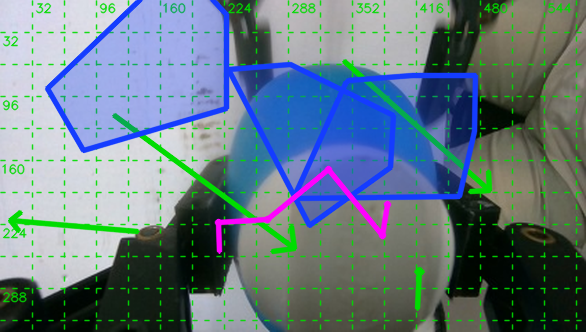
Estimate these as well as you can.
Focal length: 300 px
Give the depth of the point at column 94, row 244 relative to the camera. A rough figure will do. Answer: 332mm
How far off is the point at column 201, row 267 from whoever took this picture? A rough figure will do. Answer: 79mm
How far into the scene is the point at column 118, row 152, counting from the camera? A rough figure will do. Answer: 320mm
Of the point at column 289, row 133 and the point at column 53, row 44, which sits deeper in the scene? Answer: The point at column 53, row 44
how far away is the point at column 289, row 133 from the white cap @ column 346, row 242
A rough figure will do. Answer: 30mm
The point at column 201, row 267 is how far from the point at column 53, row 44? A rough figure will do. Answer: 364mm
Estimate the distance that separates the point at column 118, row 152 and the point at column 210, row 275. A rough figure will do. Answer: 295mm
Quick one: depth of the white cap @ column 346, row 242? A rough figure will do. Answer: 63mm
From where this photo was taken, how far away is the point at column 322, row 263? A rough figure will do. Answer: 63mm
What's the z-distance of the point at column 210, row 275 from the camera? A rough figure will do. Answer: 80mm
